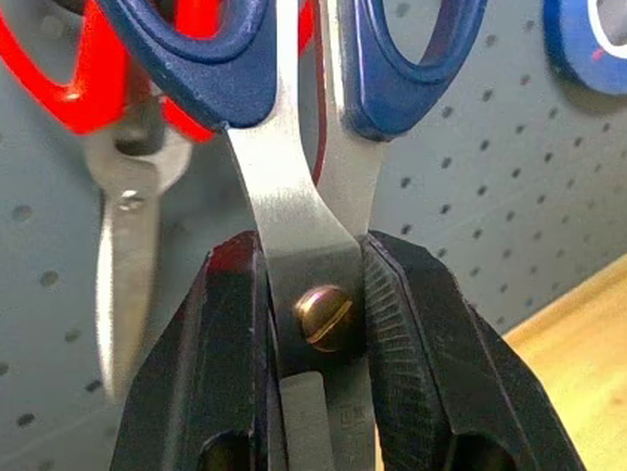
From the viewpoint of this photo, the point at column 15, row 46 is 4.6 inches away.
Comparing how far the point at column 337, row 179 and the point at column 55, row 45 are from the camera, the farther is the point at column 55, row 45.
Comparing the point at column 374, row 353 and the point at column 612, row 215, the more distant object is the point at column 612, row 215.
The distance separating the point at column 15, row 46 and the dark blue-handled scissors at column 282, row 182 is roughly 2.9 inches.
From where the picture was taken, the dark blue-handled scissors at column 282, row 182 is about 3.4 inches away.
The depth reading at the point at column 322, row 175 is 3.6 inches.
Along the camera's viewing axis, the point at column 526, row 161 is 11.4 inches out.
